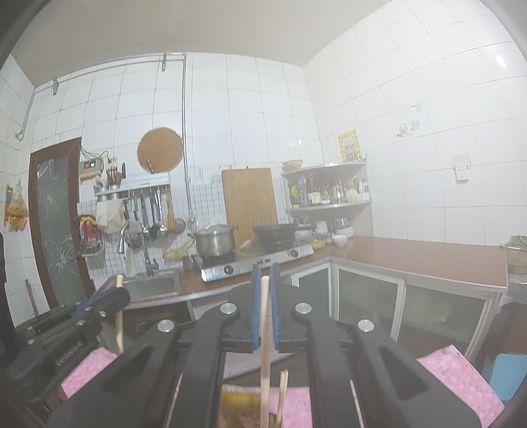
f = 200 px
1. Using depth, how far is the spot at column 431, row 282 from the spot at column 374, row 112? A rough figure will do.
roughly 1.3 m
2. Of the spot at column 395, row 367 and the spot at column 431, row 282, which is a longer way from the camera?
the spot at column 431, row 282
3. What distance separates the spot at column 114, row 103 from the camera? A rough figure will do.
roughly 1.1 m
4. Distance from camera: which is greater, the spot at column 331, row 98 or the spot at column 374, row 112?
the spot at column 331, row 98
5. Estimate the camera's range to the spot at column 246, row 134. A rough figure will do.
roughly 1.7 m
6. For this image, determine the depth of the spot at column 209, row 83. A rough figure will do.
roughly 1.5 m
